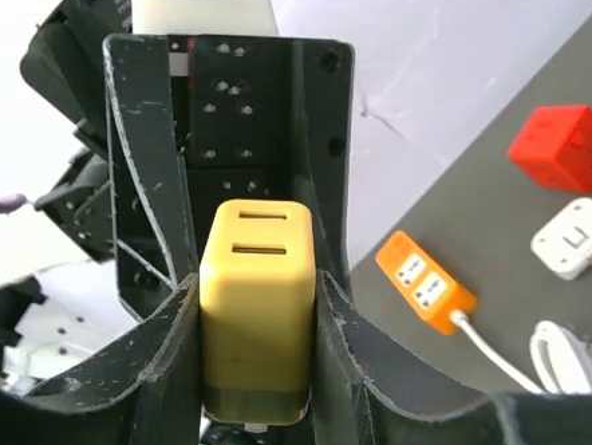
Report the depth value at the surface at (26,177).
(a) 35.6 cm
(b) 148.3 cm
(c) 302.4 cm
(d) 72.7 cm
d
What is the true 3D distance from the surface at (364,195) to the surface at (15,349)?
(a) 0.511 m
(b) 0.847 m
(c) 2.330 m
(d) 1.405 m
a
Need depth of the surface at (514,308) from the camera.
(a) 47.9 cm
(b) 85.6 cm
a
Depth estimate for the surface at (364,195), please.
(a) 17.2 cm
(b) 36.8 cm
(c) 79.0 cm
c
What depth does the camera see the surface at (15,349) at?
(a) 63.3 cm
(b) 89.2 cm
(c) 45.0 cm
c
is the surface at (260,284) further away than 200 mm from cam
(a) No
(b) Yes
a
